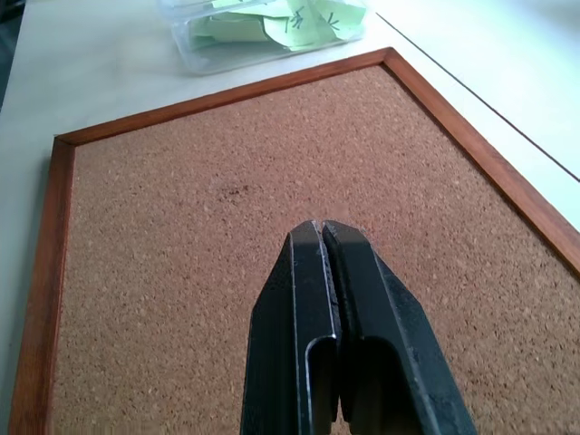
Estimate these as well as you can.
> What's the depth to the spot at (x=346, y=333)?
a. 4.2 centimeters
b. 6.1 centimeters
b. 6.1 centimeters
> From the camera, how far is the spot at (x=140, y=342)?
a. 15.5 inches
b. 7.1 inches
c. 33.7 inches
b. 7.1 inches
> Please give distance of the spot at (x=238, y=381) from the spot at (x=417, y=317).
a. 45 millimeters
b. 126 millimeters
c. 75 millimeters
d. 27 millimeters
b. 126 millimeters
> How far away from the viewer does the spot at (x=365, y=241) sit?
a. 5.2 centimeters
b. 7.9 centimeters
b. 7.9 centimeters
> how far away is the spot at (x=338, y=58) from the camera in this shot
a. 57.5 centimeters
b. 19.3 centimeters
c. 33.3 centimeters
c. 33.3 centimeters
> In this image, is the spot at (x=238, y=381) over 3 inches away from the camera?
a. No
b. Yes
b. Yes
